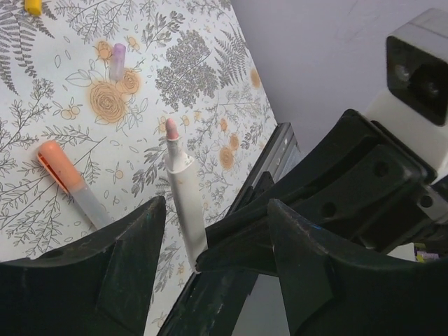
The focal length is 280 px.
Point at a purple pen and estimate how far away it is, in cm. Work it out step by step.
Pixel: (117, 66)
Edges: (116, 80), (119, 43)
Span in pixels = √((119 - 116)² + (80 - 43)²) = 37 px
True span ≈ 4.0 cm
Distance = focal length · true span / span in pixels = 280 · 4.0 / 37 = 30.3 cm
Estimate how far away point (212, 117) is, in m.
0.438
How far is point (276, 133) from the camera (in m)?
0.640
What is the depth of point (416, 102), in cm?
13.8
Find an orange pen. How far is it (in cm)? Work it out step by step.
Pixel: (52, 157)
Edges: (65, 192), (83, 178)
Span in pixels = √((83 - 65)² + (192 - 178)²) = 23 px
True span ≈ 1.9 cm
Distance = focal length · true span / span in pixels = 280 · 1.9 / 23 = 23.1 cm
